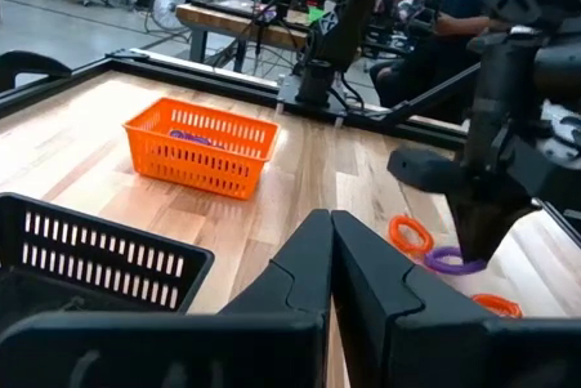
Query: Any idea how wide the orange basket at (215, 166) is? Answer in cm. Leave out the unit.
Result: 14.2
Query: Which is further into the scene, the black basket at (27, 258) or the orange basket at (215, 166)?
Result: orange basket
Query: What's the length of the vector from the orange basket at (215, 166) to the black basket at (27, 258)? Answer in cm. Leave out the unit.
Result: 18.5
